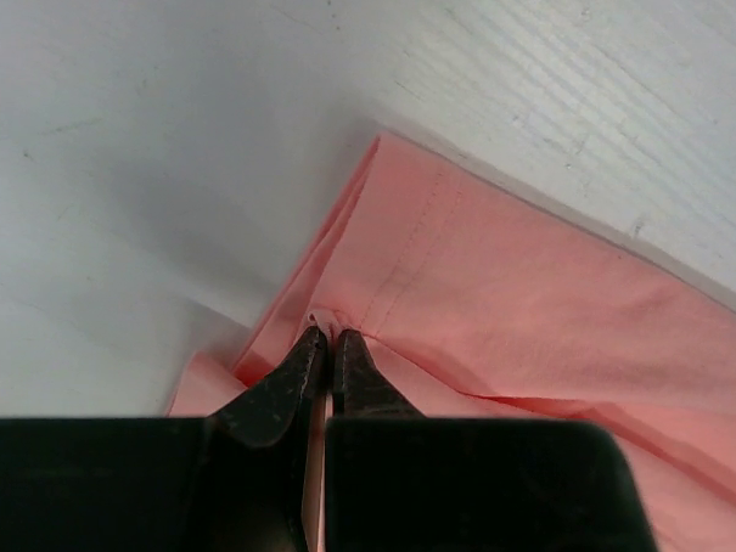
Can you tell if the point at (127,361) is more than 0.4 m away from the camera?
No
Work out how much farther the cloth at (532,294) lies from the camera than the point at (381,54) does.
About 0.027 m
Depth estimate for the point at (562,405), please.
About 0.164 m
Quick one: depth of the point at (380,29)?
About 0.119 m
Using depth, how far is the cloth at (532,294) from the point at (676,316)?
About 0.047 m
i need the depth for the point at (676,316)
About 0.151 m
